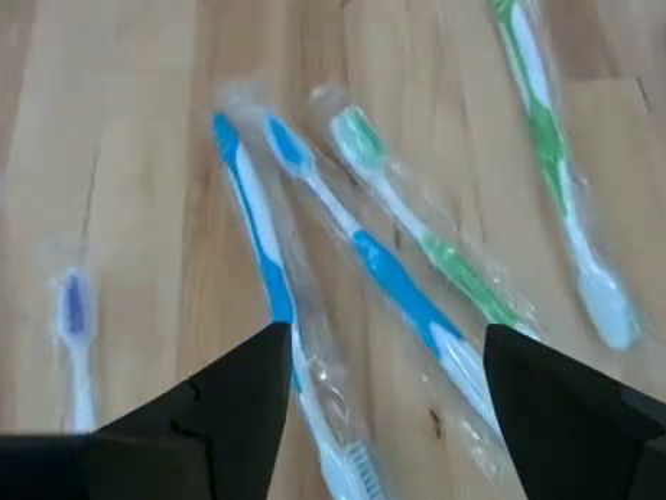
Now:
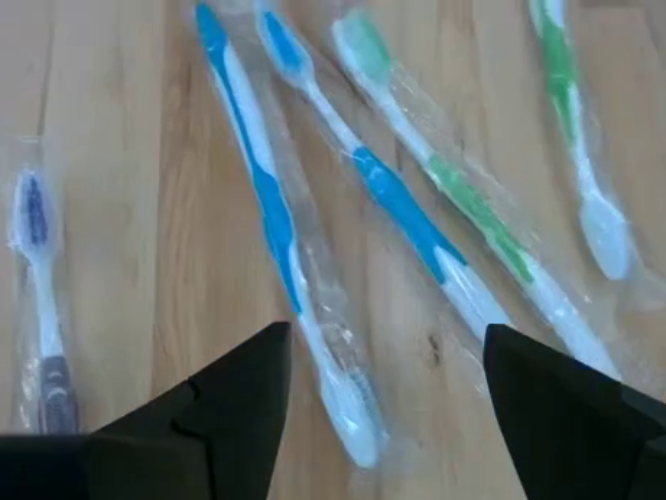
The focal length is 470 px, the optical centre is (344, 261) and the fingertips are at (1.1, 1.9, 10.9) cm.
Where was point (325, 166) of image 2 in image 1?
[327, 251]
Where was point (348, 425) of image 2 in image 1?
out of view
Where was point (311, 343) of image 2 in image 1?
[311, 420]
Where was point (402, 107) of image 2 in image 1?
[397, 192]
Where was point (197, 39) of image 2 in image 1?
[214, 142]
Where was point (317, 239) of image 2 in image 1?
[319, 319]
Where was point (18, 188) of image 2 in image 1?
[62, 285]
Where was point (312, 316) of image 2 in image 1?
[312, 394]
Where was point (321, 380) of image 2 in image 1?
[320, 456]
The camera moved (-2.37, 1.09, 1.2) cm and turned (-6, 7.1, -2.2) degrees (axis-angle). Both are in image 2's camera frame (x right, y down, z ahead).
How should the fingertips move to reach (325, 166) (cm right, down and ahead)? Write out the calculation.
Match in image 1: (327, 251)
Lens distortion: small
Without the rotation = (327, 251) rotated by (6, -7.1, 2.2) degrees = (269, 199)
Shift in x = 269 - 325 = -56 px
Pixels from centre = 269 - 344 = -75 px
Depth = (focal length × move right - pixels from centre × move ahead) / shift = (470 × (-2.37) - (-75) × 1.2) / (-56) = (-1113.9 - (-90)) / (-56) = -1023.9 / (-56) = 18.3 cm
Right of the camera = (x - centre x) × depth / focal length = (325 - 344) × 18.3 / 470 = -0.7 cm
Down from the camera = (y - centre y) × depth / focal length = (166 - 261) × 18.3 / 470 = -3.7 cm
From the fingertips = (right, down, depth) - fingertips = (-0.7, -3.7, 18.3) - (1.1, 1.9, 10.9) = (-1.8, -5.6, 7.4) cm
Between the fingers? no
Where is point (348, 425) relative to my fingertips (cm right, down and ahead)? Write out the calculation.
Match in image 1: out of view, so can't triangulate
Depth ≈ 15.9 cm
Right of the camera = (x - centre x) × depth / focal length = (348 - 344) × 15.9 / 470 = 0.1 cm
Down from the camera = (y - centre y) × depth / focal length = (425 - 261) × 15.9 / 470 = 5.5 cm
From the fingertips = (right, down, depth) - fingertips = (0.1, 5.5, 15.9) - (1.1, 1.9, 10.9) = (-1.0, 3.6, 5.0) cm
Between the fingers? no
